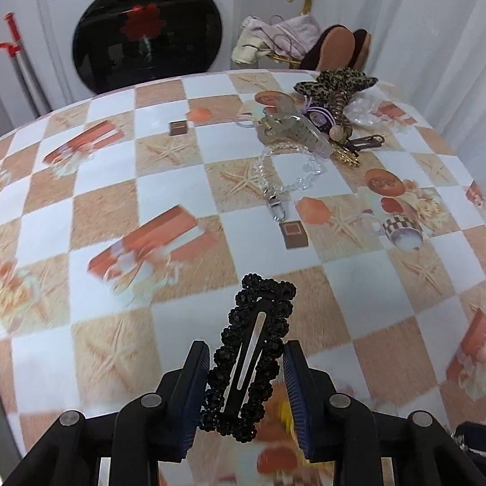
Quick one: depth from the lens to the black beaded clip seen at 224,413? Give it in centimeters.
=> 11.1 cm.
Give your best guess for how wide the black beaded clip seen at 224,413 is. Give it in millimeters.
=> 28 mm
